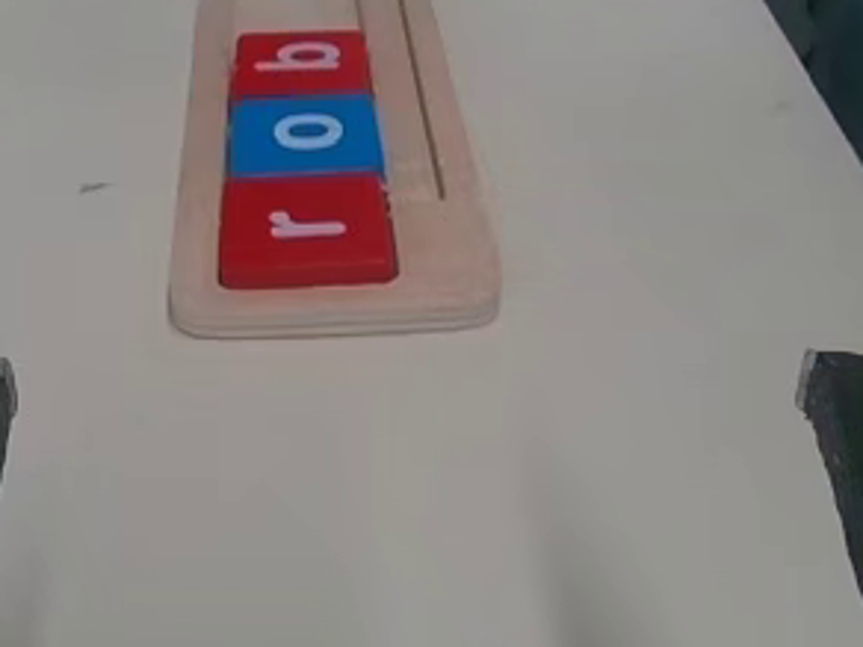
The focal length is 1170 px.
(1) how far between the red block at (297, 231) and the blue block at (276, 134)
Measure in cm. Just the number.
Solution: 3.6
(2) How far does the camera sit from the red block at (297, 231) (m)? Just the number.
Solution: 0.226
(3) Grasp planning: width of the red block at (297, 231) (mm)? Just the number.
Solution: 33
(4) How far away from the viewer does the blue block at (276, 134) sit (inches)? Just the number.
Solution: 10.0
